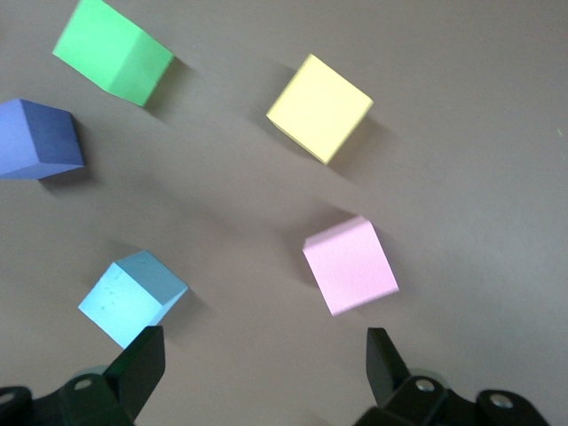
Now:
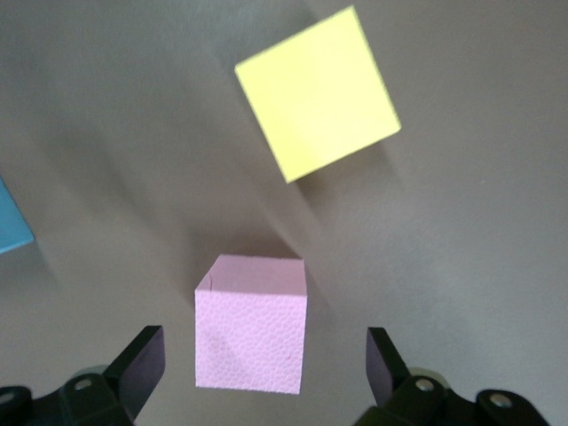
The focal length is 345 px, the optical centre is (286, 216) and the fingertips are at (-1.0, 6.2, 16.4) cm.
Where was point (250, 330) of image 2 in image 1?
[348, 262]
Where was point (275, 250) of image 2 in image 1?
[339, 218]
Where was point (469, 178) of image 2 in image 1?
[438, 109]
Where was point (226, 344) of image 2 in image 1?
[338, 278]
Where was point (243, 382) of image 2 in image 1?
[359, 296]
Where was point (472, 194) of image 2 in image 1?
[447, 117]
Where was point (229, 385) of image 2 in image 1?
[352, 302]
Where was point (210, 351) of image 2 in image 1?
[330, 286]
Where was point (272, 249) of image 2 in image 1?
[337, 218]
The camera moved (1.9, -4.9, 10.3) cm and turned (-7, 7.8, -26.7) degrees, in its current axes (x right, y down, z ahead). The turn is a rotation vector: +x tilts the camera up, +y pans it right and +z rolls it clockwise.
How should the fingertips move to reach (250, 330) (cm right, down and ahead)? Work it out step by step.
Same point in image 1: (348, 262)
Lens distortion: small
Corrected for the turn = (348, 262) rotated by (7, -7.8, 26.7) degrees = (285, 232)
Parallax in y = 232 - 330 = -98 px
Pixels from centre = 232 - 216 = 16 px
Depth = (focal length × move down - pixels from centre × move ahead) / parallax = (345 × (-4.9) - 16 × 10.3) / (-98) = (-1690.5 - 164.8) / (-98) = -1855.3 / (-98) = 18.9 cm
Right of the camera = (x - centre x) × depth / focal length = (250 - 286) × 18.9 / 345 = -2.0 cm
Down from the camera = (y - centre y) × depth / focal length = (330 - 216) × 18.9 / 345 = 6.2 cm
From the fingertips = (right, down, depth) - fingertips = (-2.0, 6.2, 18.9) - (-1.0, 6.2, 16.4) = (-1.0, 0.0, 2.5) cm
Would the fingertips close on that exact spot? no
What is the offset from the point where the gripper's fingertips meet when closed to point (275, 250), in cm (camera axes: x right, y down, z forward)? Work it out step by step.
Same point in image 1: (339, 218)
Lens distortion: small
Corrected for the turn = (339, 218) rotated by (7, -7.8, 26.7) degrees = (296, 190)
Parallax in y = 190 - 250 = -60 px
Pixels from centre = 190 - 216 = -26 px
Depth = (focal length × move down - pixels from centre × move ahead) / parallax = (345 × (-4.9) - (-26) × 10.3) / (-60) = (-1690.5 - (-267.8)) / (-60) = -1422.7 / (-60) = 23.7 cm
Right of the camera = (x - centre x) × depth / focal length = (275 - 286) × 23.7 / 345 = -0.8 cm
Down from the camera = (y - centre y) × depth / focal length = (250 - 216) × 23.7 / 345 = 2.3 cm
From the fingertips = (right, down, depth) - fingertips = (-0.8, 2.3, 23.7) - (-1.0, 6.2, 16.4) = (0.2, -3.9, 7.3) cm
Would the fingertips close on that exact spot? no
